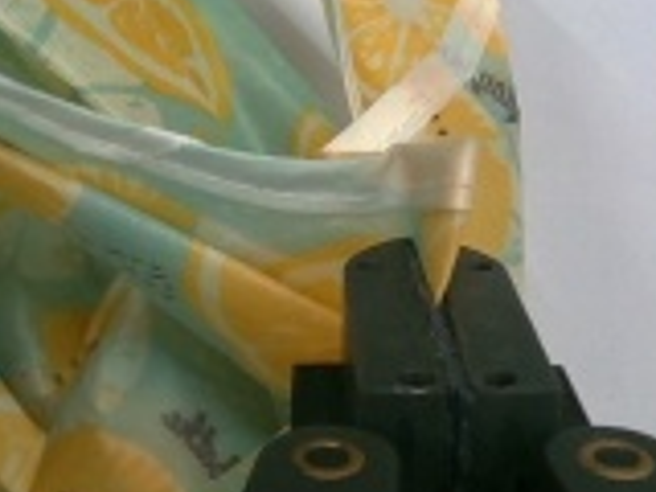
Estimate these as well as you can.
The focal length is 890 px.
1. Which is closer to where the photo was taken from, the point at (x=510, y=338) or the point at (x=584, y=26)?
Going with the point at (x=510, y=338).
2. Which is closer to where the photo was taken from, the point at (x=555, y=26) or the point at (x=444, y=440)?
Going with the point at (x=444, y=440).
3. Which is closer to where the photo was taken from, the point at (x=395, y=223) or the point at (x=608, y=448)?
Going with the point at (x=608, y=448).
